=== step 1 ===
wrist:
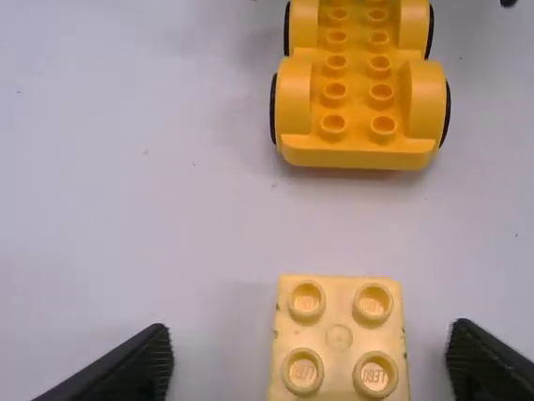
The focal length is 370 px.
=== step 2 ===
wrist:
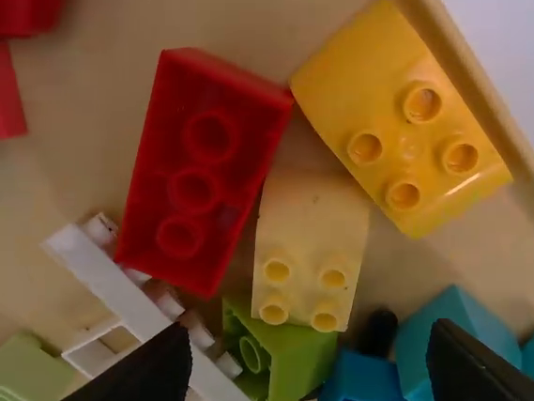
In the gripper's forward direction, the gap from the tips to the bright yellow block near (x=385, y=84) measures 2 centimetres.
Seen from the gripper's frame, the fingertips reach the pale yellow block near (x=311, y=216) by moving 0 centimetres to the right, 2 centimetres up and 3 centimetres forward.
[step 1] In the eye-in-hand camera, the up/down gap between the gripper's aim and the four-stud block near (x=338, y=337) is 1 centimetre up.
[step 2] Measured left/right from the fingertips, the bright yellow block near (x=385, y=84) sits 2 centimetres to the right.
